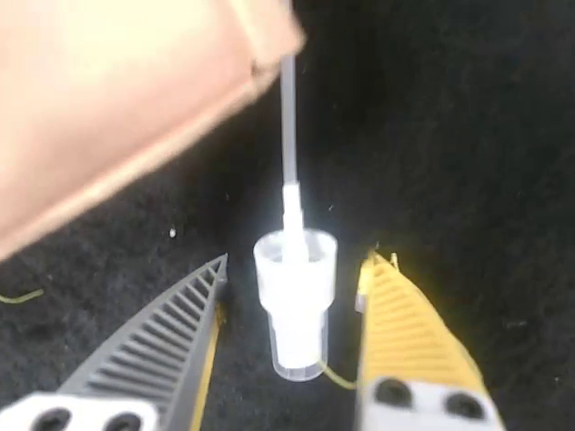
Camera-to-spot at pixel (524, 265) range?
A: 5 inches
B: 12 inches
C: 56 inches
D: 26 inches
A

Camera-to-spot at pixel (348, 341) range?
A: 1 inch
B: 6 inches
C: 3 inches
B

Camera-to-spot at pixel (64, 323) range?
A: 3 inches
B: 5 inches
B

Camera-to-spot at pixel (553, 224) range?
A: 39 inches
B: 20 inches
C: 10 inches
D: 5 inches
D

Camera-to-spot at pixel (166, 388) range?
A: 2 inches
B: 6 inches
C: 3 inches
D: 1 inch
C

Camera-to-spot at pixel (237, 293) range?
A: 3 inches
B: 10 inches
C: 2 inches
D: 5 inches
D

